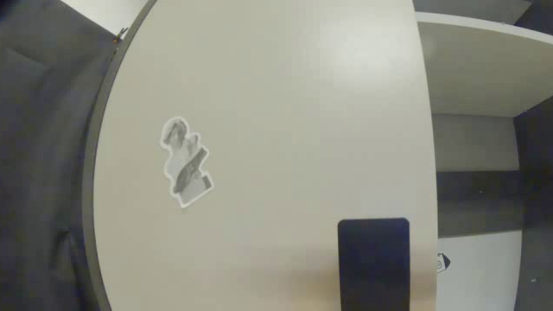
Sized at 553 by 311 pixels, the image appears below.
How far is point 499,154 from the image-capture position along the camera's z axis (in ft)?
1.21

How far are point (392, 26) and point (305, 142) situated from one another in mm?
108

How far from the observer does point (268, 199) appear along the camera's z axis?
0.498 ft

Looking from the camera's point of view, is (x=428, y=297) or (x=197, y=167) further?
(x=197, y=167)

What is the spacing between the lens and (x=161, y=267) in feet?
0.54

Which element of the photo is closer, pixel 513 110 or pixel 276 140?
pixel 276 140

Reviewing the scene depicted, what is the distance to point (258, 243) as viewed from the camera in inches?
5.83

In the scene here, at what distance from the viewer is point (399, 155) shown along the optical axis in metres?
0.14

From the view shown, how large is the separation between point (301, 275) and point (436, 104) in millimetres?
375

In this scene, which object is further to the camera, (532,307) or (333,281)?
(532,307)

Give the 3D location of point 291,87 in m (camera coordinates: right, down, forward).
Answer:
(0.007, -0.047, 0.164)

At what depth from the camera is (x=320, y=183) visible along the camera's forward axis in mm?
145

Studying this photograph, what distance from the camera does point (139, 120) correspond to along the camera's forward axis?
0.647 ft

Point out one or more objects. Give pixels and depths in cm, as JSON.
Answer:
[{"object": "shoe cabinet", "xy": [500, 66], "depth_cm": 22.6}]

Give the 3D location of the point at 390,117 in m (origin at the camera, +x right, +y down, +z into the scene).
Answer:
(0.061, -0.025, 0.141)

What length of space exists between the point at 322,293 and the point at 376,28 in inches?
7.43

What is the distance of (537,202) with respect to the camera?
28.5 centimetres

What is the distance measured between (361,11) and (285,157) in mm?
129
